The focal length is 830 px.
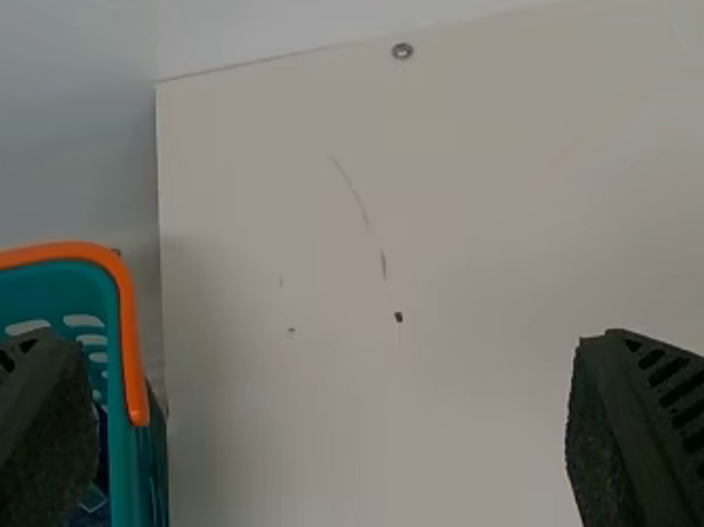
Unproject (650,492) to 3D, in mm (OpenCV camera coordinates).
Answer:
(32, 24, 86)

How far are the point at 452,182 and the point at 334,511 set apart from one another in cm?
20.3

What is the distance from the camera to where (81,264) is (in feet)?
1.392

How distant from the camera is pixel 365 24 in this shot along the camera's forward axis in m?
0.551

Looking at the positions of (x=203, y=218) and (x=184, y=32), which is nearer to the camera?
(x=203, y=218)

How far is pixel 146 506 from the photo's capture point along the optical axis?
0.350m

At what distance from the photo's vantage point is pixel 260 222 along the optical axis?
1.592 ft

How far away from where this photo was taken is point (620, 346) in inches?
4.39

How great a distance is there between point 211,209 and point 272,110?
0.083 m

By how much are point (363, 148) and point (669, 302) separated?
201 mm

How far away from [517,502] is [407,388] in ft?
0.256

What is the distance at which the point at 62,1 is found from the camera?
1.652 feet

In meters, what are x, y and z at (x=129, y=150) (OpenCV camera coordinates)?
(-0.162, -0.082, 0.608)

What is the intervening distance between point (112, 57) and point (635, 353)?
49.6cm

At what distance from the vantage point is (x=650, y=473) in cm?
8.9

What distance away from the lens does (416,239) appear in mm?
464

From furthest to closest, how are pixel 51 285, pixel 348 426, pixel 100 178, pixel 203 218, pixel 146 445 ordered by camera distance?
pixel 100 178
pixel 203 218
pixel 51 285
pixel 348 426
pixel 146 445

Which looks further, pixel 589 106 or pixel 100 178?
pixel 100 178

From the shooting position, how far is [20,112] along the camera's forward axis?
565 mm

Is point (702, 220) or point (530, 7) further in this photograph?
point (530, 7)

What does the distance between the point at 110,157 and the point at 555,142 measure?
0.322 metres

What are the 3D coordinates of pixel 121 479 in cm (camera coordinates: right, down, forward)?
(-9.3, 8.8, 33.5)

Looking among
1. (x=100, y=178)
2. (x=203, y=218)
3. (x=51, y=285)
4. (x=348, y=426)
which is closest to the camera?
(x=348, y=426)
